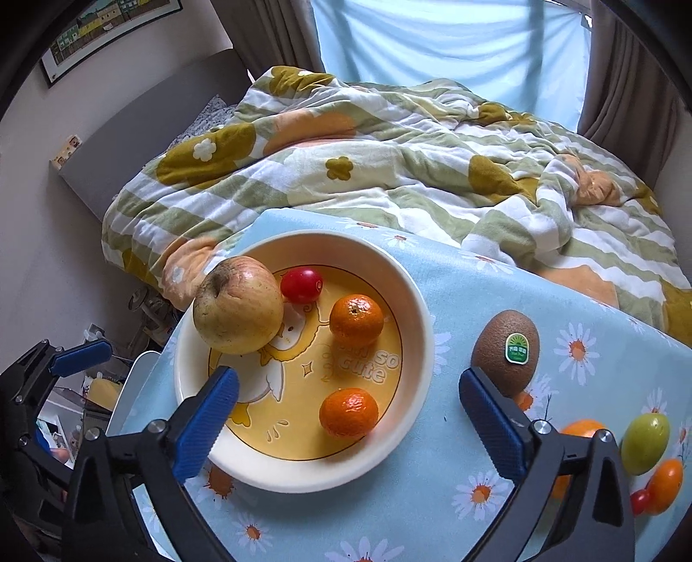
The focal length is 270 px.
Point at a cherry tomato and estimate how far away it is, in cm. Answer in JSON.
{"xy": [301, 283], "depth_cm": 20.4}
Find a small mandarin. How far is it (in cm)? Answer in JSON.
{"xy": [349, 412], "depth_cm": 14.3}
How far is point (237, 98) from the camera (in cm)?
103.2
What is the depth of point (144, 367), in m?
0.194
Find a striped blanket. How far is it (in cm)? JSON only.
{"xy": [433, 161], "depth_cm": 52.8}
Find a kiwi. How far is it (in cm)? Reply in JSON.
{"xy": [510, 377], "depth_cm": 14.0}
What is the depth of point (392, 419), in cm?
15.0
